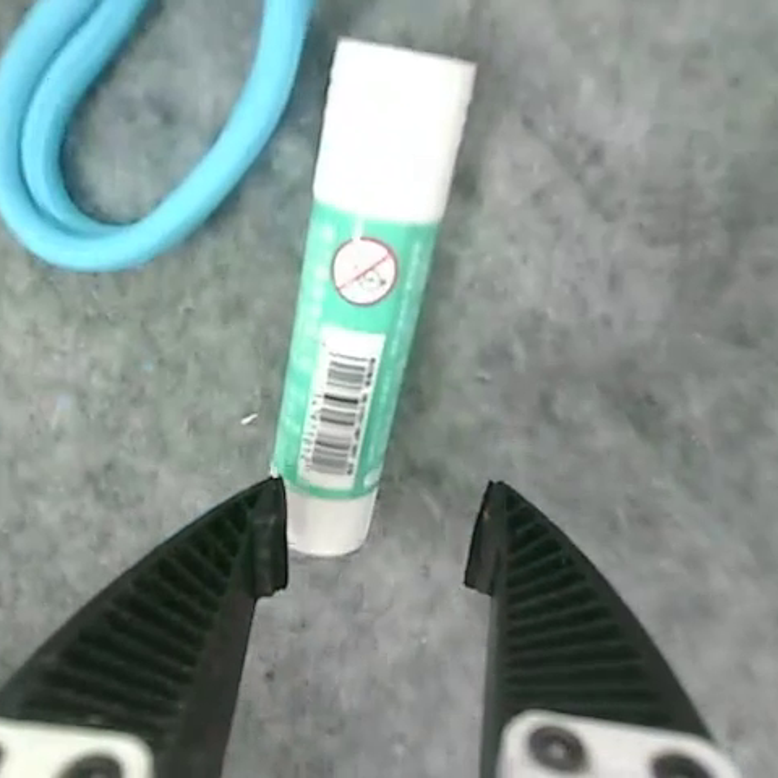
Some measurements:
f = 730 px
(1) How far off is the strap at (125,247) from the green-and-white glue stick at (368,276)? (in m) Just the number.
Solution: 0.042
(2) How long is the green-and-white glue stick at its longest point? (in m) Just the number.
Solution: 0.084
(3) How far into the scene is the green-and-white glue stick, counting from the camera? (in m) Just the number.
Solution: 0.110
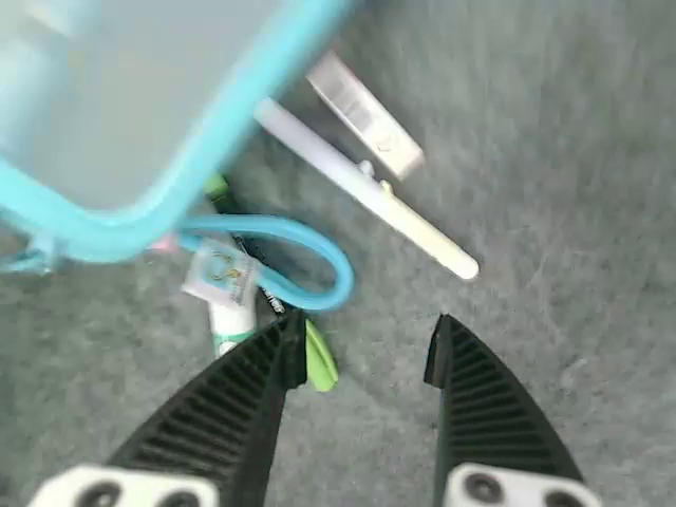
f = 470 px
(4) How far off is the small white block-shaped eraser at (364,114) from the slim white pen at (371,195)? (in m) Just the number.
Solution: 0.038
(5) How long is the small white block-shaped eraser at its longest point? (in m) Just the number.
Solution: 0.066
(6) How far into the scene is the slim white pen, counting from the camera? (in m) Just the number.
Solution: 0.230
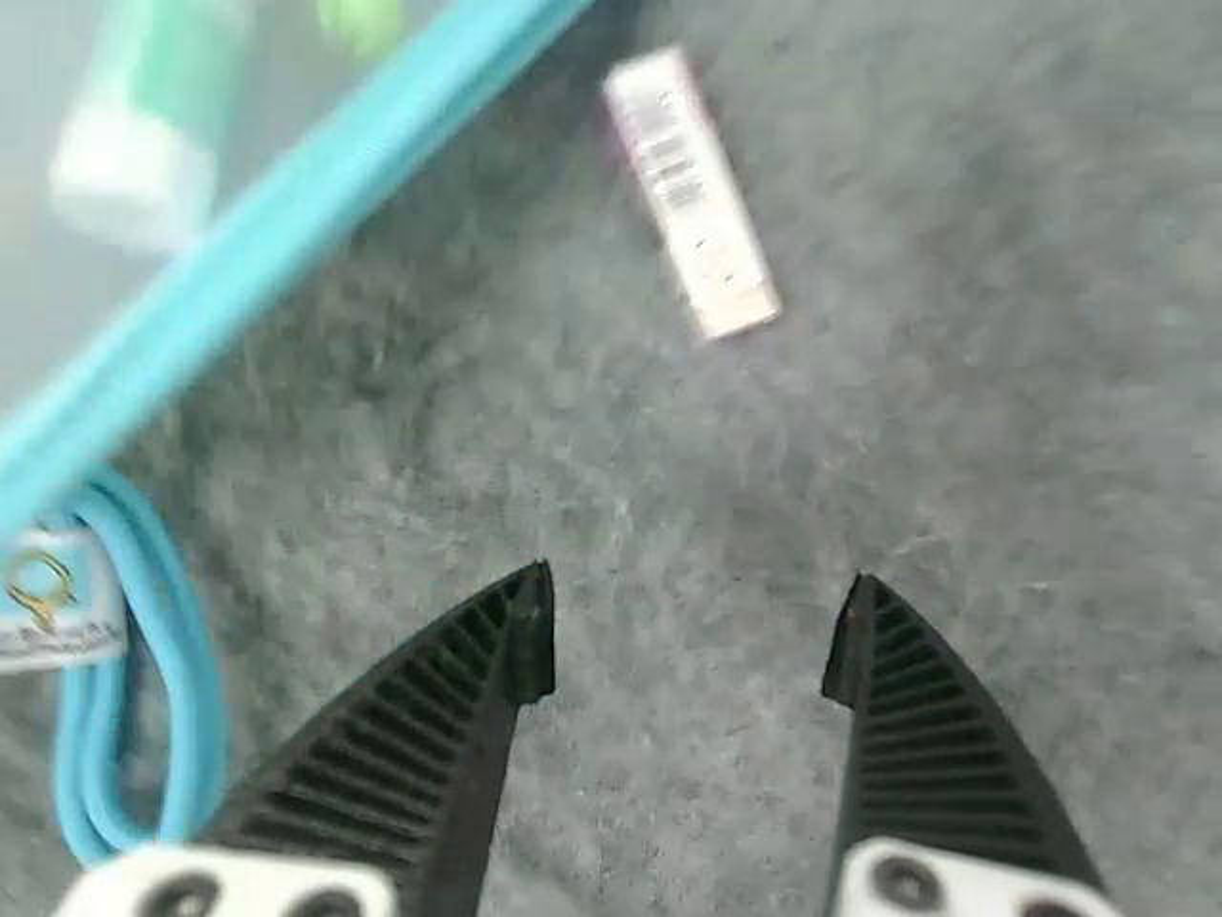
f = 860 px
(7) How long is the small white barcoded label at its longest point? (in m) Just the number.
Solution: 0.062
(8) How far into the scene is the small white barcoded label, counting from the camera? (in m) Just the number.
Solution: 0.186
